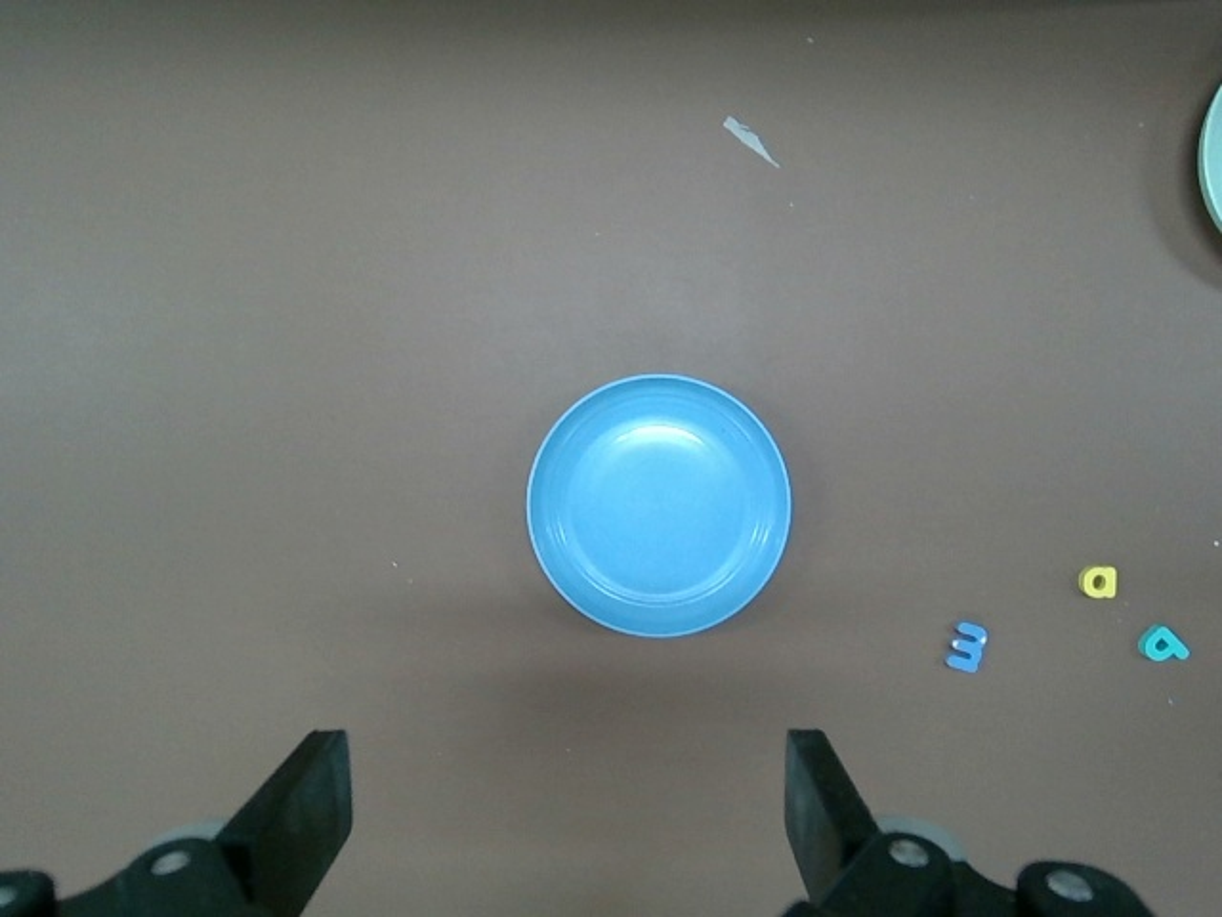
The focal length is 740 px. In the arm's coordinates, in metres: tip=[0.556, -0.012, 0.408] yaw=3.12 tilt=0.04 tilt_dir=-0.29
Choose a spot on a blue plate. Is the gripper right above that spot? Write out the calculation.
Blue plate: at (661, 507)
Going straight down, the gripper lands at: (626, 506)
Error right in the image ≈ 0.027 m
Error up in the image ≈ 0.000 m
Image right, in the arm's axes = (cos(yaw), sin(yaw)) = (cos(3.12), sin(3.12)) = (-1.000, 0.022)
Image up, in the arm's axes = (-sin(yaw), cos(yaw)) = (-0.022, -1.000)
Move = error right × image right + error up × image up = 0.027 × (-1.000, 0.022) + 0.000 × (-0.022, -1.000) = (-0.027, 0.001) m
New position = tip + move = (0.556, -0.012) + (-0.027, 0.001) = (0.529, -0.011) m
Length of the move = √((-0.027)² + 0.001²) = 0.027 m
Lined up (within 0.02 m)? 0.027 ≥ 0.02, so no
